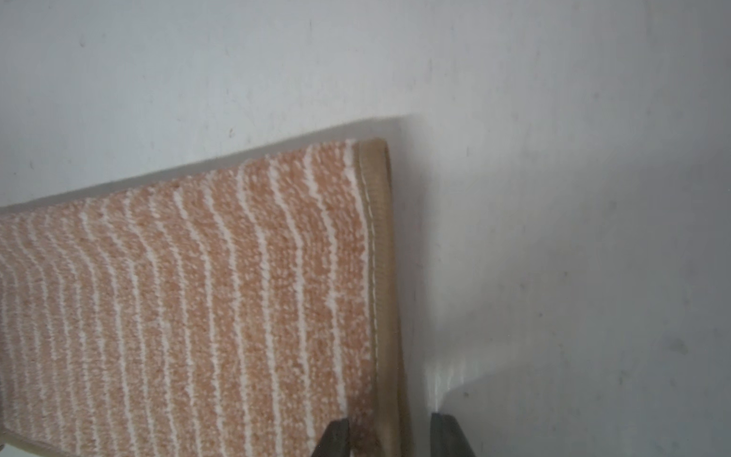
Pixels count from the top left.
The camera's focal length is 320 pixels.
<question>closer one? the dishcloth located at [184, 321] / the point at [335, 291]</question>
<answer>The point at [335, 291]</answer>
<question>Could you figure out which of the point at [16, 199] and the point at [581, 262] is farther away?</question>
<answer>The point at [16, 199]</answer>
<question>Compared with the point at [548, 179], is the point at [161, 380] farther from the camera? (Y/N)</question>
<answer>Y</answer>
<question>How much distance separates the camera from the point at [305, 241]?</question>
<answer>About 9.7 centimeters</answer>
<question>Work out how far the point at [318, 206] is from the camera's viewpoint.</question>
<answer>About 9.3 centimeters</answer>
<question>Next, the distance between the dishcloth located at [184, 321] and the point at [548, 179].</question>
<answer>About 13.1 centimeters</answer>
